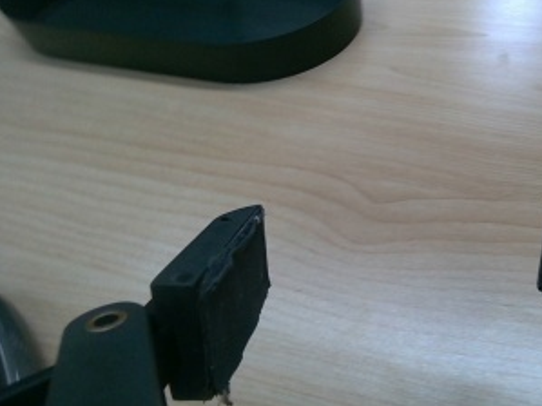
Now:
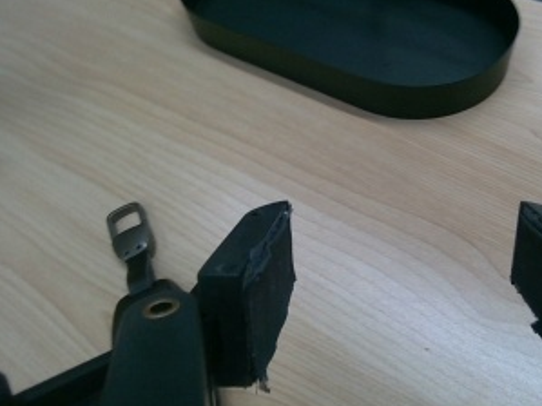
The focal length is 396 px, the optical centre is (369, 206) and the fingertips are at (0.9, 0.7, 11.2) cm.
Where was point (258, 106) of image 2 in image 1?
[103, 100]
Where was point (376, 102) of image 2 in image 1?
[230, 69]
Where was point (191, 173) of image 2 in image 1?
[23, 179]
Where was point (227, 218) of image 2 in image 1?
[68, 214]
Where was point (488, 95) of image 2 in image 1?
[346, 44]
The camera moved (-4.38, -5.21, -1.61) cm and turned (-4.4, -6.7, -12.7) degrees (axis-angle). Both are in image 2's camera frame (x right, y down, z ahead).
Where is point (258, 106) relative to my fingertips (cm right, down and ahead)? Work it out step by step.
Same point in image 1: (103, 100)
Lens distortion: small
Without the rotation = (103, 100) rotated by (4.4, 6.7, 12.7) degrees = (190, 25)
Shift in y = 25 - 106 = -81 px
Pixels from centre = 25 - 206 = -181 px
Depth = (focal length * move down - pixels from centre * move ahead) / shift = (396 * (-5.21) - (-181) * (-1.61)) / (-81) = (-2063.16 - 291.41) / (-81) = -2354.57 / (-81) = 29.1 cm
Right of the camera = (x - centre x) * depth / focal length = (258 - 369) * 29.1 / 396 = -8.2 cm
Down from the camera = (y - centre y) * depth / focal length = (106 - 206) * 29.1 / 396 = -7.3 cm
From the fingertips = (right, down, depth) - fingertips = (-8.2, -7.3, 29.1) - (0.9, 0.7, 11.2) = (-9.1, -8.0, 17.9) cm
Would the fingertips close on that exact spot? no
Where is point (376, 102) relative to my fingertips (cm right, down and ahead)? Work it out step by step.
Same point in image 1: (230, 69)
Lens distortion: small
Without the rotation = (230, 69) rotated by (4.4, 6.7, 12.7) degrees = (313, 16)
Shift in y = 16 - 102 = -86 px
Pixels from centre = 16 - 206 = -190 px
Depth = (focal length * move down - pixels from centre * move ahead) / shift = (396 * (-5.21) - (-190) * (-1.61)) / (-86) = (-2063.16 - 305.9) / (-86) = -2369.06 / (-86) = 27.5 cm
Right of the camera = (x - centre x) * depth / focal length = (376 - 369) * 27.5 / 396 = 0.5 cm
Down from the camera = (y - centre y) * depth / focal length = (102 - 206) * 27.5 / 396 = -7.2 cm
From the fingertips = (right, down, depth) - fingertips = (0.5, -7.2, 27.5) - (0.9, 0.7, 11.2) = (-0.4, -7.9, 16.3) cm
Would the fingertips close on that exact spot? no
